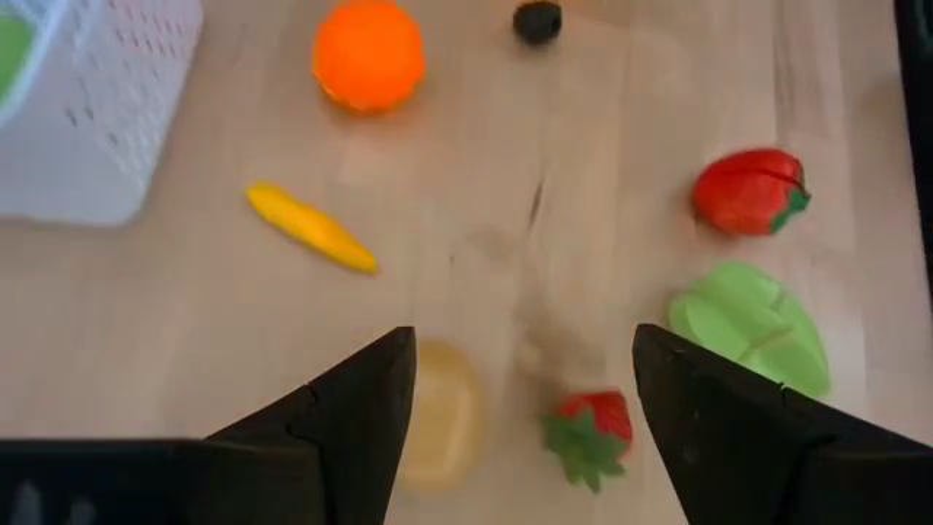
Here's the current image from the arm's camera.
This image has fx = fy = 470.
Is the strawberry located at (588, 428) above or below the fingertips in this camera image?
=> In the camera image, the strawberry located at (588, 428) is below the fingertips.
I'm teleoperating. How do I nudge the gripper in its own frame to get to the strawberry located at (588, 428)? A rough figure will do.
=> 0.04 m to the right, 0.07 m down and 0.06 m forward from the fingertips.
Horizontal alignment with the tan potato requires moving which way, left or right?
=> Left, judging by the image.
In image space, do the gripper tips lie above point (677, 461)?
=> Yes.
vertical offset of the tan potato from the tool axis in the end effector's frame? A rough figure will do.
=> It's 0.05 m down.
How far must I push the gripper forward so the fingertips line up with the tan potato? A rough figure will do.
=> Something like 0.05 m.
